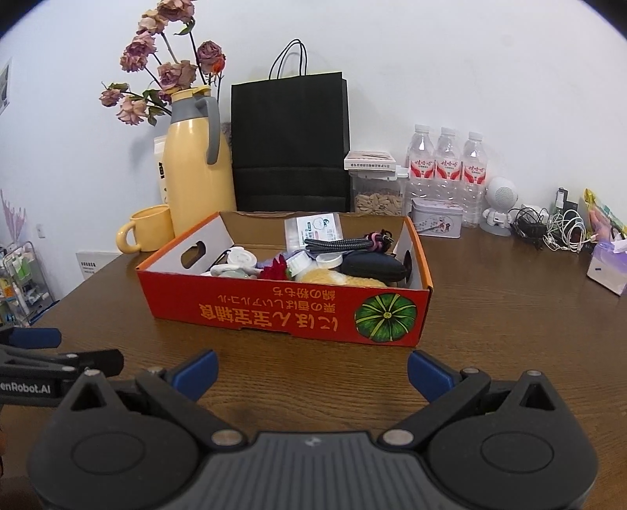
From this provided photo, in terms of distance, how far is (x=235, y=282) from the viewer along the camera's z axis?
10.82 inches

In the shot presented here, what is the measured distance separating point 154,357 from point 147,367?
0.053 ft

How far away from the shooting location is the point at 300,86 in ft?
1.594

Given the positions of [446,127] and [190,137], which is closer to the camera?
[190,137]

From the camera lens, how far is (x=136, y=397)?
72 millimetres

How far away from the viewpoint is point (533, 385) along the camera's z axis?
0.226 ft

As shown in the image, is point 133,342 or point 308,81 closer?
point 133,342

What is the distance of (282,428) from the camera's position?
20.7 cm

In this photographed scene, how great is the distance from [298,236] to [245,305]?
16.5cm

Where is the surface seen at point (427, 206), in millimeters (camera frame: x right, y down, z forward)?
(223, -150, 528)

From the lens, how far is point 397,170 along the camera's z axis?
20.24 inches

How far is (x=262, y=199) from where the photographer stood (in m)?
0.618

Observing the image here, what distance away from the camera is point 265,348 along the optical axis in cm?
28.8

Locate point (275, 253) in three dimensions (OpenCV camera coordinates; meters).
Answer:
(-0.066, -0.050, 0.491)

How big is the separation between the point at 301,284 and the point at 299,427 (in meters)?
0.124

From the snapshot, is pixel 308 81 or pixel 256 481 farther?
pixel 308 81

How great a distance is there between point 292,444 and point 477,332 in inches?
12.19

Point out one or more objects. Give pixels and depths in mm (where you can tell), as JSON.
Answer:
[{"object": "braided cable", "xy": [337, 244]}, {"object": "seed jar", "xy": [378, 194], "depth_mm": 548}, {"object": "tissue pack", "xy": [607, 271]}, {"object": "tin", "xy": [437, 222], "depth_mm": 536}, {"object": "yellow thermos jug", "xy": [194, 161], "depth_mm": 460}, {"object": "red cardboard box", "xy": [282, 314], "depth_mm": 286}]
